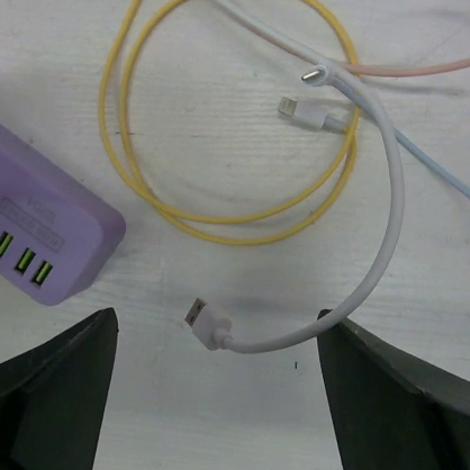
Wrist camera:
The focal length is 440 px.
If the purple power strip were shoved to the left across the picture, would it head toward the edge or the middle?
the edge
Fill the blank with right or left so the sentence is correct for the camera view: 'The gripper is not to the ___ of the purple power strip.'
left
